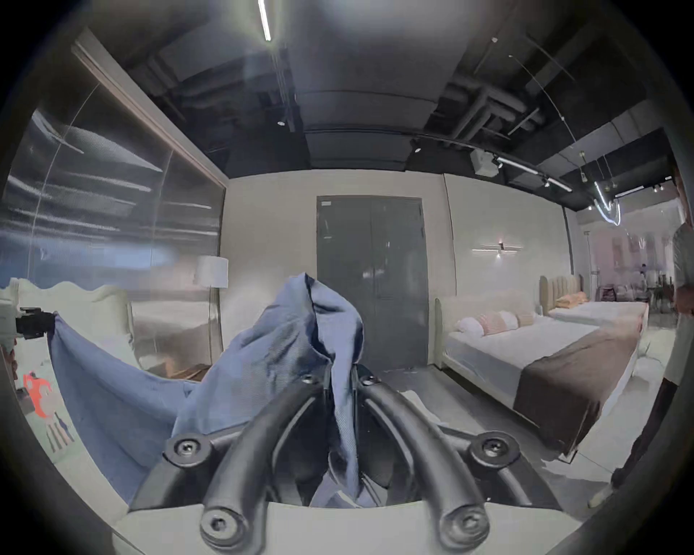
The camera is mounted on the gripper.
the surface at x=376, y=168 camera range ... 262.4 cm
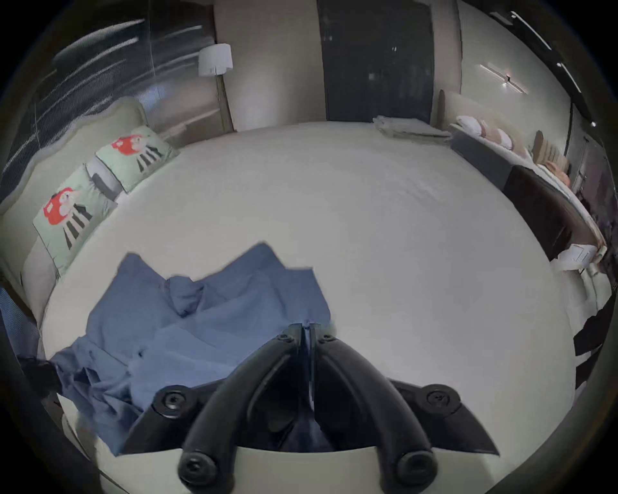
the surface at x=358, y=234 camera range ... 23.7 cm
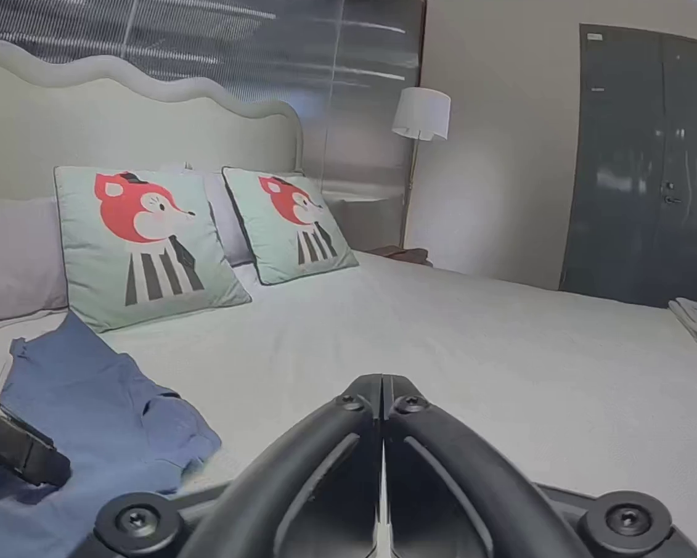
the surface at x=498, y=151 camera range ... 245.6 cm
